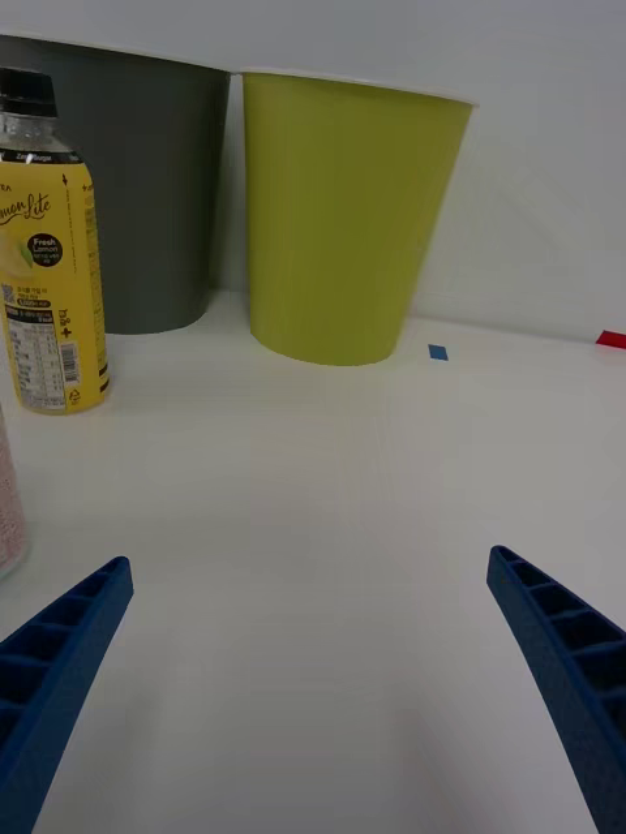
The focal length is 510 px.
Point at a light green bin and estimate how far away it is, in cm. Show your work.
Position in the image: (346, 214)
Edges: (316, 362), (358, 85)
Span in pixels = √((358 − 316)² + (362 − 85)²) = 280 px
Actual span ≈ 22.5 cm
Distance from the camera = focal length × actual span / span in pixels = 510 × 22.5 / 280 = 41.0 cm
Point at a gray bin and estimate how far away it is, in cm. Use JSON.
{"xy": [150, 196], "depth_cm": 43.2}
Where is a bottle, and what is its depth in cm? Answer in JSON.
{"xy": [46, 248], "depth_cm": 30.2}
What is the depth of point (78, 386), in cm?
35.9
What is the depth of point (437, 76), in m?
0.508
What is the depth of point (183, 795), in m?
0.178
